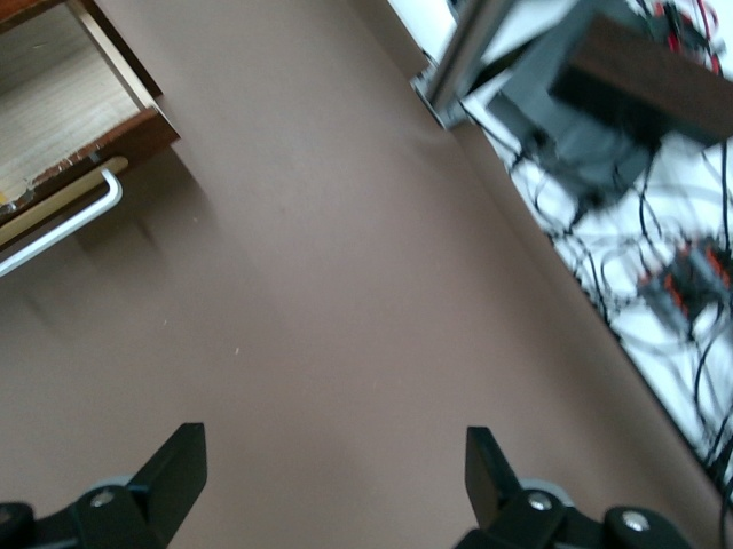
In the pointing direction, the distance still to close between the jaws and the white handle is twelve inches.
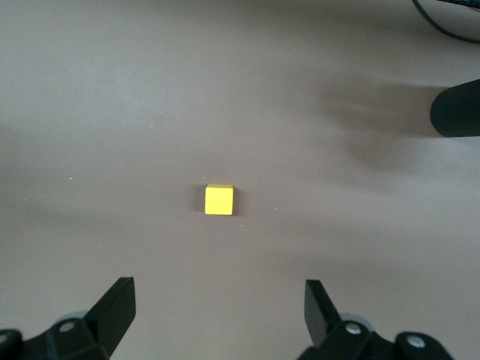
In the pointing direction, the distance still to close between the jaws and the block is fourteen inches.
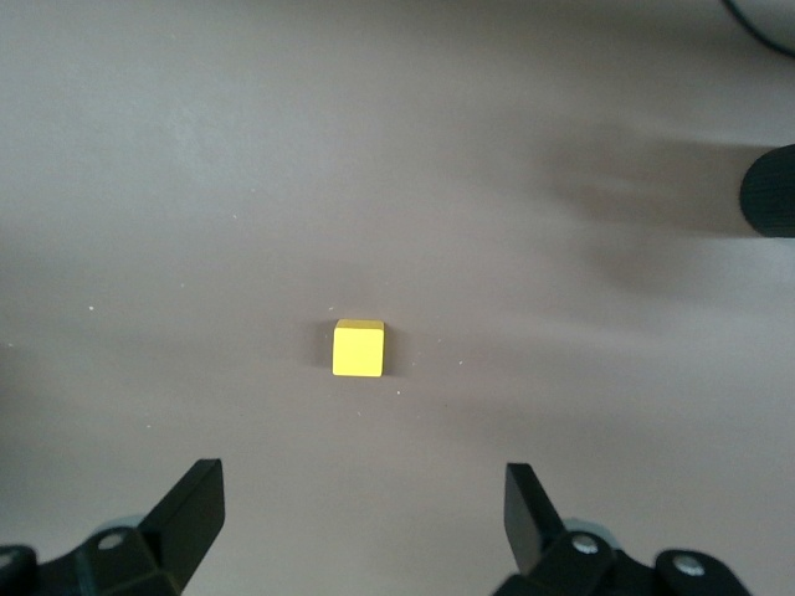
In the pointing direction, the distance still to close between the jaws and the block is thirteen inches.
